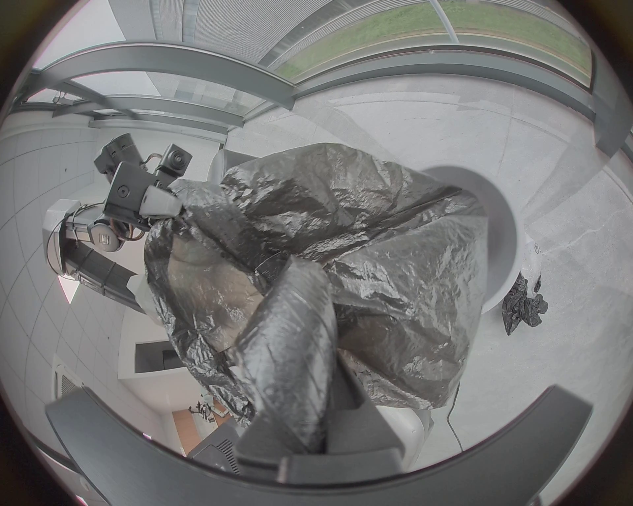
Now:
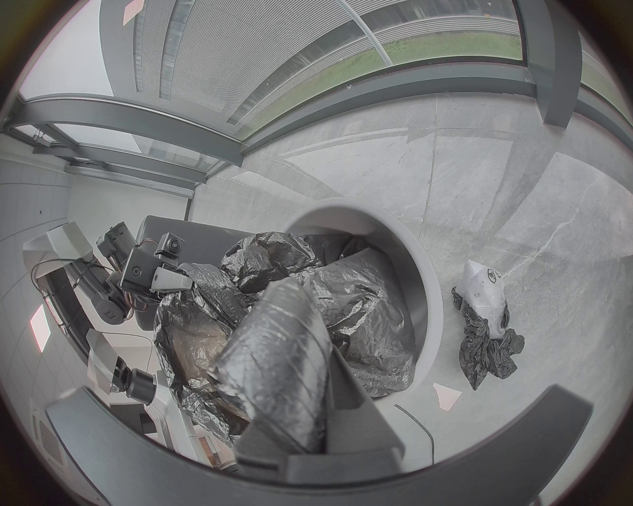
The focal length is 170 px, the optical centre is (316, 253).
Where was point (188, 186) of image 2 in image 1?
[220, 130]
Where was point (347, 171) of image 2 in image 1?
[426, 132]
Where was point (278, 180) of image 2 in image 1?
[343, 128]
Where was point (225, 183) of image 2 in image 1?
[270, 127]
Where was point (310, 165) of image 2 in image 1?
[384, 118]
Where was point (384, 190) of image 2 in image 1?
[461, 158]
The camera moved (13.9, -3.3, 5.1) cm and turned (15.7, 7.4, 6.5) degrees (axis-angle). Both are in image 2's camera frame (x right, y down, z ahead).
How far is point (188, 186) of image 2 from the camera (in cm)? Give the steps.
Match in image 1: (220, 130)
Lens distortion: too large to triangulate
Depth ≈ 264.0 cm
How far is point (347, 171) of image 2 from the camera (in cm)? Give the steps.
Match in image 1: (426, 132)
Lens distortion: too large to triangulate
Depth ≈ 44.4 cm
